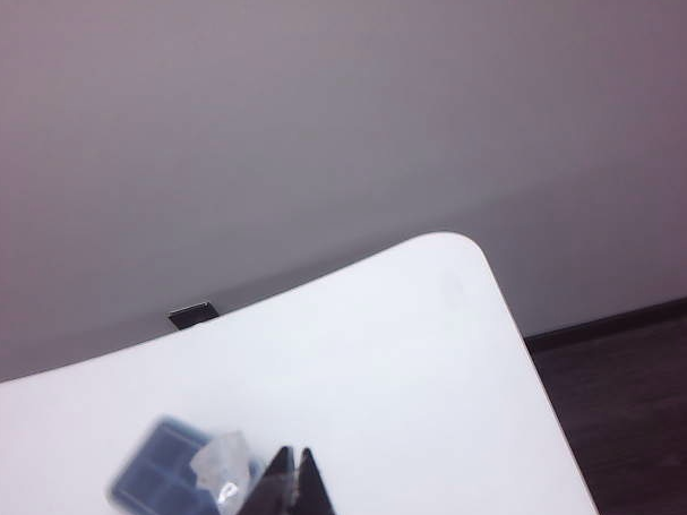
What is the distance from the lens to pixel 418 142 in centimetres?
75.1

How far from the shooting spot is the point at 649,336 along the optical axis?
3.804 ft

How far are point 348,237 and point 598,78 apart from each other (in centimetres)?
43.2

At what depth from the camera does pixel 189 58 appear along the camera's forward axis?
65.9 cm

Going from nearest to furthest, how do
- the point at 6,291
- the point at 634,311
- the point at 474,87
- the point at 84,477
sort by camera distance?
the point at 84,477 < the point at 474,87 < the point at 6,291 < the point at 634,311

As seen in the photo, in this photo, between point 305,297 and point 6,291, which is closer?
point 305,297

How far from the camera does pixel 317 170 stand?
77.6 centimetres

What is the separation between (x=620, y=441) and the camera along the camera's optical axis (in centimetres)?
102.6

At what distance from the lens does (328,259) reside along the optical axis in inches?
35.70

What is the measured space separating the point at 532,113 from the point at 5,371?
110.6cm

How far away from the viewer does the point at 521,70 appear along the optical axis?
0.69m

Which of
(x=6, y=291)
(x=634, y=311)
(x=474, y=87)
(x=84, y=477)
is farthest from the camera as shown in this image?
(x=634, y=311)

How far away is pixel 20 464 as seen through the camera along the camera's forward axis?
469mm

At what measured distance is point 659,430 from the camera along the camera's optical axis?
1.02 m

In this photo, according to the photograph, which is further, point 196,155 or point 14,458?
point 196,155

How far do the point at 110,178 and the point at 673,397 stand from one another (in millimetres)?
1129

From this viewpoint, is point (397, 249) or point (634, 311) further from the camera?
point (634, 311)

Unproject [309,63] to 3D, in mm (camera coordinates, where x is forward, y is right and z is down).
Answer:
(668, -44, -251)

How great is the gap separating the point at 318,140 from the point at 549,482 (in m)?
0.55

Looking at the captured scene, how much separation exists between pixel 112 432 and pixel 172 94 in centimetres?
43.8

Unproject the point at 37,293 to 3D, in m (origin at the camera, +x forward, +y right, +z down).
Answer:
(0.916, -0.542, 0.064)

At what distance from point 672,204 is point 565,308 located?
29.8cm

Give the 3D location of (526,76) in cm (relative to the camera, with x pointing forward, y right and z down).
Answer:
(69.4, 24.6, -24.3)
